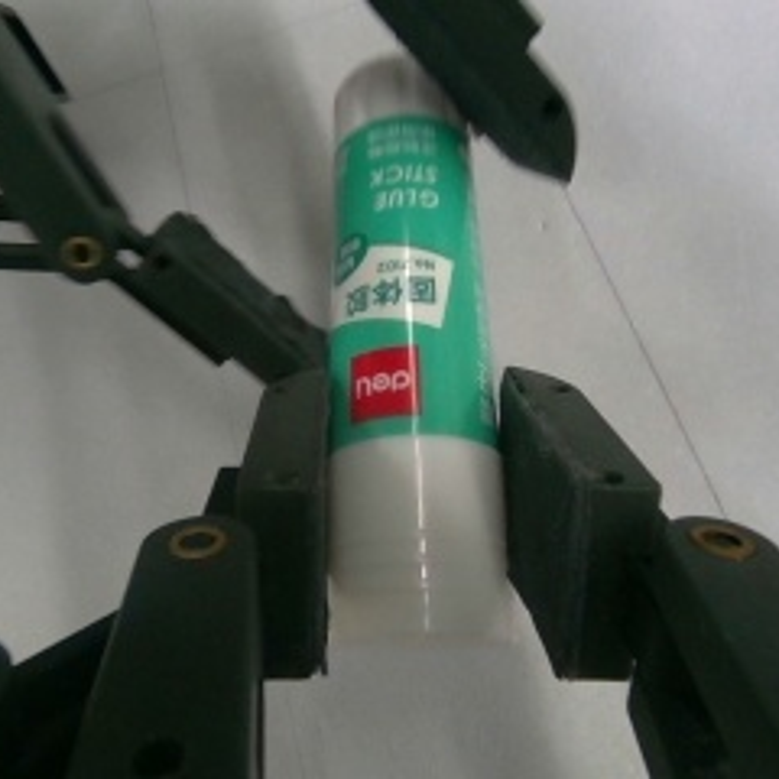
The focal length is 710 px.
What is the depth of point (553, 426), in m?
0.08
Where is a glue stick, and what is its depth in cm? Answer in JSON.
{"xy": [417, 556], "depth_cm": 7.8}
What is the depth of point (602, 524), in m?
0.07
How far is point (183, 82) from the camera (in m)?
0.21
